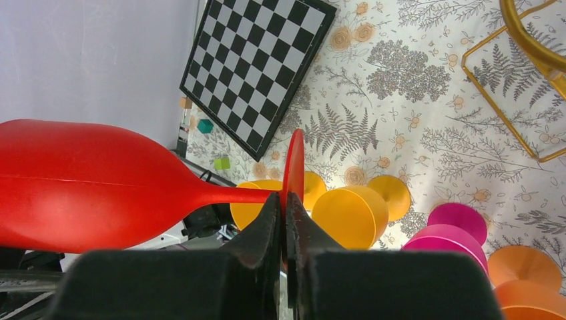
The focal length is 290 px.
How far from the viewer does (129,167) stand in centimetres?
14.7

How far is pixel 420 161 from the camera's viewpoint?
435mm

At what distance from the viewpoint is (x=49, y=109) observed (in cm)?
59.5

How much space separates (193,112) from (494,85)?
0.629 m

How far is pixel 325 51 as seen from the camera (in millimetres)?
509

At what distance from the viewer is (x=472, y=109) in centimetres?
39.0

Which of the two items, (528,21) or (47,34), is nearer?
(528,21)

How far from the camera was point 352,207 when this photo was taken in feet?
1.087

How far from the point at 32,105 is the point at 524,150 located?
842 mm

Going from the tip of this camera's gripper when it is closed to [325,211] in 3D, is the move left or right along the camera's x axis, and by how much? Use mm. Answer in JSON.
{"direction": "right", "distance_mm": 50}

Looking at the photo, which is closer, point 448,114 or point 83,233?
point 83,233

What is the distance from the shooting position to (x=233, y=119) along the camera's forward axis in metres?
0.627

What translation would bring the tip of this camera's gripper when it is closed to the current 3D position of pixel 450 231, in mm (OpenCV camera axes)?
(173, 52, 149)

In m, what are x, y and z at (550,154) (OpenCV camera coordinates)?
(0.323, -0.011, 0.347)

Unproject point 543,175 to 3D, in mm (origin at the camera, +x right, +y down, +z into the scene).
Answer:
(319, 14, 353)

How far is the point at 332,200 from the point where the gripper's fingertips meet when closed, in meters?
0.209

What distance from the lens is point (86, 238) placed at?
147 millimetres

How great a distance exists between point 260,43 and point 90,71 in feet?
1.274

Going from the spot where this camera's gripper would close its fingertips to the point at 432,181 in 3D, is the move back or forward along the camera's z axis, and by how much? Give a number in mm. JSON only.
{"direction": "forward", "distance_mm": 278}

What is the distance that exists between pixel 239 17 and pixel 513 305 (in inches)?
24.31

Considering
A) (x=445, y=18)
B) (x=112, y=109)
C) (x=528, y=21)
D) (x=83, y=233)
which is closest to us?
(x=83, y=233)

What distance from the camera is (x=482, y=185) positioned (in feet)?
1.284

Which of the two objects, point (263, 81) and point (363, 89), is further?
point (263, 81)

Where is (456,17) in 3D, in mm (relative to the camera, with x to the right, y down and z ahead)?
(233, -200, 390)

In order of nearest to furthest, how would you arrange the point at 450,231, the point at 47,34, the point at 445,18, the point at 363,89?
the point at 450,231 → the point at 445,18 → the point at 363,89 → the point at 47,34

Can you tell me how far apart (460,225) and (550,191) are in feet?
0.360

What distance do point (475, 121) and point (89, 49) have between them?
74.1 cm
